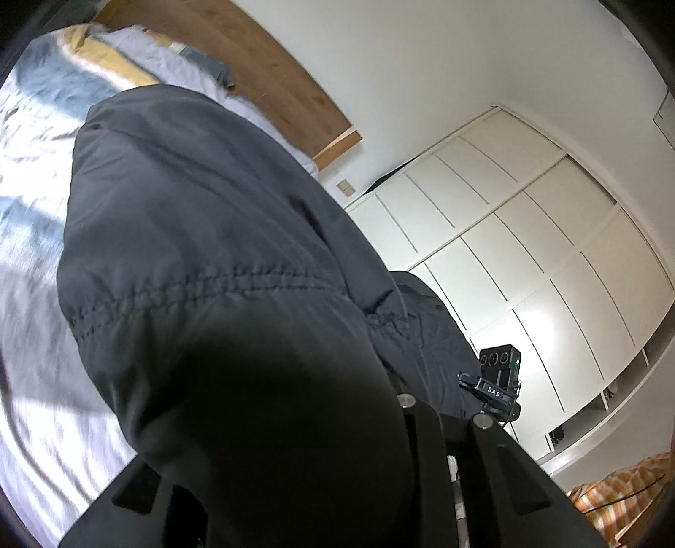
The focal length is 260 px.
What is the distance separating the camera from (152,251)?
8.1 cm

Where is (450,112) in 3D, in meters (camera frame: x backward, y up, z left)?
(-1.591, 1.366, -0.929)

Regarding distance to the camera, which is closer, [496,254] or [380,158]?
[496,254]

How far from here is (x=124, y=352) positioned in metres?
0.063

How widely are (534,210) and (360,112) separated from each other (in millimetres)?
1314

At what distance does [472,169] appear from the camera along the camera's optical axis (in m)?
1.581

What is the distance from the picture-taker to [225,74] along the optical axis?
912mm

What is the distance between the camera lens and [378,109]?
1.468m

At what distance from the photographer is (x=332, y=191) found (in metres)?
1.944

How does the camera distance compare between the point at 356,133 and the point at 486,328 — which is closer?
the point at 486,328

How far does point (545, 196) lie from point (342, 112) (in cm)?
144.5

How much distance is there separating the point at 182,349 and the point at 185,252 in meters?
0.037

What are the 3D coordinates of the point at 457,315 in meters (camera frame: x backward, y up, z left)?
(-1.384, -0.190, -0.721)

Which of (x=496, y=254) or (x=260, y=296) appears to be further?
(x=496, y=254)

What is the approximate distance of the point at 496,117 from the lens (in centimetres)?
154.9

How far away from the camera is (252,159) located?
5.07 inches

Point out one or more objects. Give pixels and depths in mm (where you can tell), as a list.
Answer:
- bed (30, 321)
- dark jacket (203, 236): 93 mm

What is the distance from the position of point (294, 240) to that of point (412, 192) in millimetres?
1923
